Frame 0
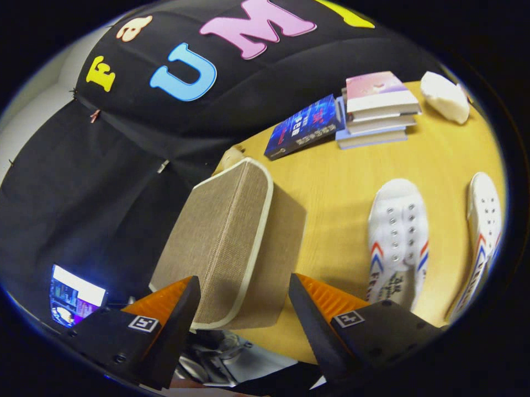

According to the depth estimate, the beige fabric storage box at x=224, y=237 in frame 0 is 192mm from the camera.
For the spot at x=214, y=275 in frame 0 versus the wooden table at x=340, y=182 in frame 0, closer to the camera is the spot at x=214, y=275 in frame 0.
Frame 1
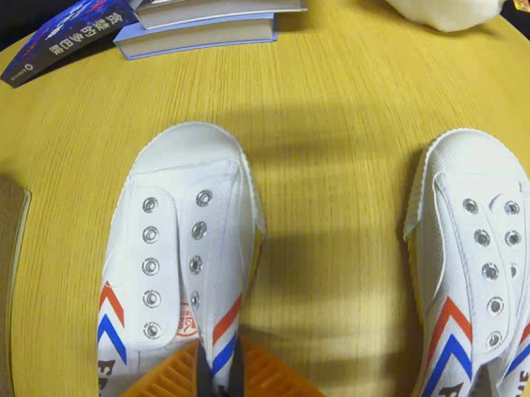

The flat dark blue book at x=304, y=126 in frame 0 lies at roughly 449mm from the camera.
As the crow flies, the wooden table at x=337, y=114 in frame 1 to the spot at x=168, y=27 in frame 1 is 193mm.
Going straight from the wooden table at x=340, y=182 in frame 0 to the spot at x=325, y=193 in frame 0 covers 42mm.
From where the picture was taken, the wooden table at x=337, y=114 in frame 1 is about 222mm away.
